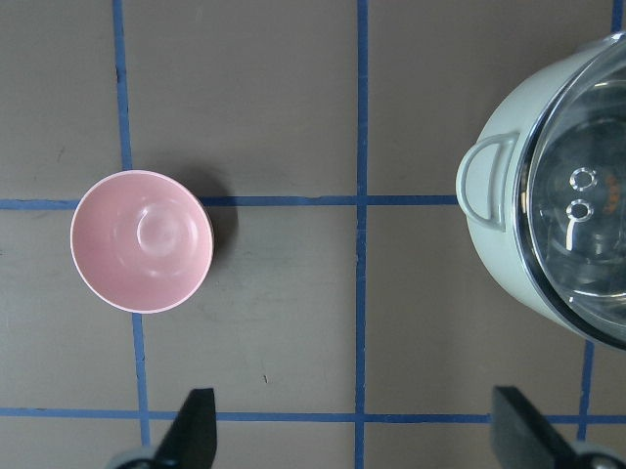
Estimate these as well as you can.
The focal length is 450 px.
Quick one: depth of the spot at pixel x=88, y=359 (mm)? 499 mm.
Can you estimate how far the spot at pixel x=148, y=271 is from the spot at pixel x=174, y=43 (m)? 0.230 m.
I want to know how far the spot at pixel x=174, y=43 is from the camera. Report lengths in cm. 44.7 cm.
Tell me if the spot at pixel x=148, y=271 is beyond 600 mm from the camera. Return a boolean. False
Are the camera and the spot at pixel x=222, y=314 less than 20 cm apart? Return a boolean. False
